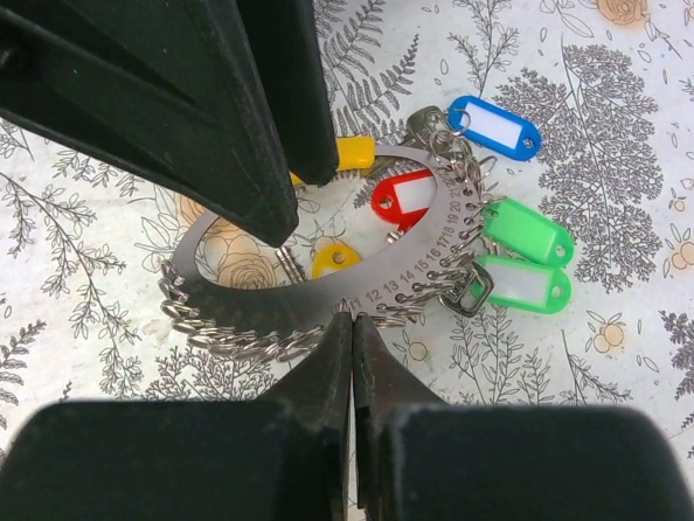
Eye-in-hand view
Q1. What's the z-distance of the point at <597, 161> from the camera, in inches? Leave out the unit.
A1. 8.9

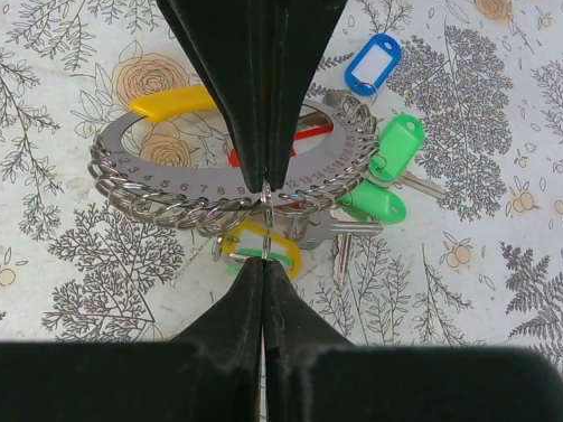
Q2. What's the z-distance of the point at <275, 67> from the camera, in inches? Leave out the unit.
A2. 4.6

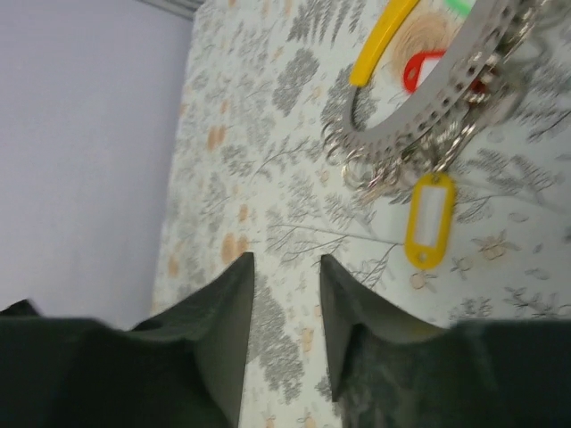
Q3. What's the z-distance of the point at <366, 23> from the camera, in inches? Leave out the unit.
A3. 9.2

